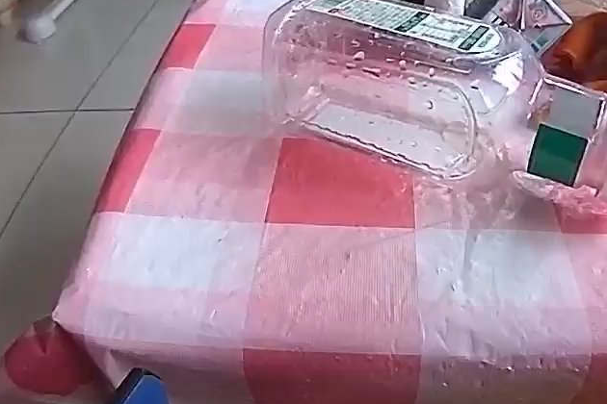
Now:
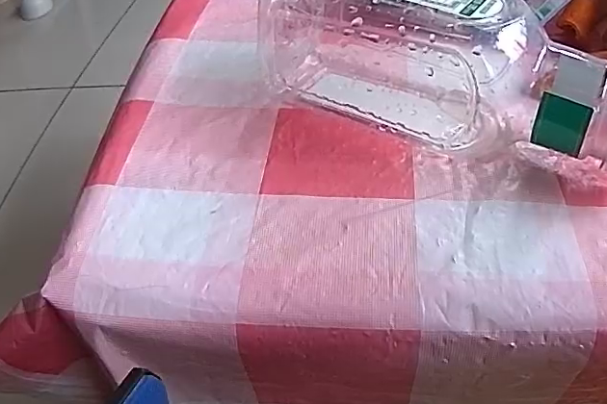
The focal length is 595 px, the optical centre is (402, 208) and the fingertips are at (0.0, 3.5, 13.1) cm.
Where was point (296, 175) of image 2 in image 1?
[300, 204]
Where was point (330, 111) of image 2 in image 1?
[333, 142]
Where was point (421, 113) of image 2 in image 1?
[422, 144]
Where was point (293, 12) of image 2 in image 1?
[297, 45]
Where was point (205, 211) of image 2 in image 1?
[213, 239]
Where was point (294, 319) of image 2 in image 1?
[298, 345]
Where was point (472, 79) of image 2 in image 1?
[470, 111]
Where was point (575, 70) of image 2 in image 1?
[570, 102]
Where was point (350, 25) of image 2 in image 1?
[352, 59]
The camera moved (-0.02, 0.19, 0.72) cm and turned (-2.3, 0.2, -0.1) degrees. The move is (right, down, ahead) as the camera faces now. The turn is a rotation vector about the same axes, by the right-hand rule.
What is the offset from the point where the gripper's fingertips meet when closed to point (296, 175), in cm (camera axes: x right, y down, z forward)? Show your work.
Match in image 1: (300, 204)
Lens distortion: small
Without the rotation = (300, 204) rotated by (2.3, -0.2, 0.1) degrees = (298, 180)
Disparity in y = 180 - 175 = 5 px, too small to triangulate
Depth ≈ 21.6 cm
Right of the camera = (x - centre x) · depth / focal length = (296 - 402) · 21.6 / 595 = -3.8 cm
Down from the camera = (y - centre y) · depth / focal length = (175 - 208) · 21.6 / 595 = -1.2 cm
Offset = (right, down, depth) - fingertips = (-3.8, -1.2, 21.6) - (0.0, 3.5, 13.1) = (-3.8, -4.7, 8.5) cm
Between the fingers? no
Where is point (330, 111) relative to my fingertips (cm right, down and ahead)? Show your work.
Match in image 1: (333, 142)
Lens distortion: small
Without the rotation = (333, 142) rotated by (2.3, -0.2, 0.1) degrees = (331, 118)
Disparity in y = 118 - 111 = 7 px, too small to triangulate
Depth ≈ 24.4 cm
Right of the camera = (x - centre x) · depth / focal length = (330 - 402) · 24.4 / 595 = -3.0 cm
Down from the camera = (y - centre y) · depth / focal length = (111 - 208) · 24.4 / 595 = -4.0 cm
Offset = (right, down, depth) - fingertips = (-3.0, -4.0, 24.4) - (0.0, 3.5, 13.1) = (-3.0, -7.5, 11.3) cm
Between the fingers? no
